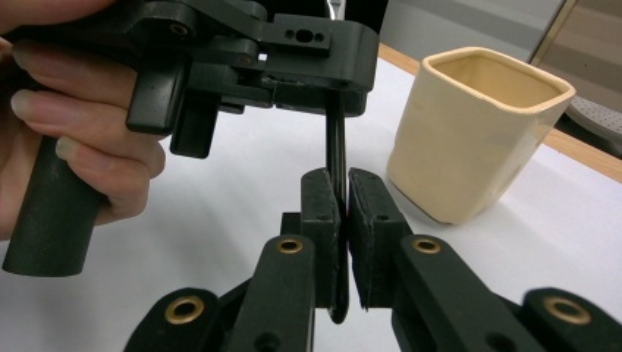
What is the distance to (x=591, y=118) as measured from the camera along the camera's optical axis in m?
1.45

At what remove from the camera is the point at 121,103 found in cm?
12.6

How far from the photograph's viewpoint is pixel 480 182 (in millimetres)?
213

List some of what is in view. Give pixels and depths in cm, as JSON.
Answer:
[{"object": "cup", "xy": [476, 132], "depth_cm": 19.4}, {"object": "black handle", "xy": [336, 147], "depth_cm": 10.8}]

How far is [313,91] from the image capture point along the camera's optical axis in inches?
5.31

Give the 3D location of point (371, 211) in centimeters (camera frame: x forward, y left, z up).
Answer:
(8.0, -1.5, -0.9)

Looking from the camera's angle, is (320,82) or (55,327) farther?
(55,327)

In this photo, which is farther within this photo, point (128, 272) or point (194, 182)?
point (194, 182)

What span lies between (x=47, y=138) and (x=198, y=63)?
68mm

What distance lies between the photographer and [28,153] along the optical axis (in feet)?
0.43

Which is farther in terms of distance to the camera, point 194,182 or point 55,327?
point 194,182

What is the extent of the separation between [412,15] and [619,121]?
1062mm

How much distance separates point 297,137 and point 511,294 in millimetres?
220

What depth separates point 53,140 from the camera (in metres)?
0.13

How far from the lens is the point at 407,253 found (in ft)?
0.22

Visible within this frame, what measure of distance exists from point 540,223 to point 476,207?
0.08 meters

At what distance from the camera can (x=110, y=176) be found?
0.416ft

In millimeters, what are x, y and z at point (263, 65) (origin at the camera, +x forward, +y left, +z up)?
(116, 17, 40)
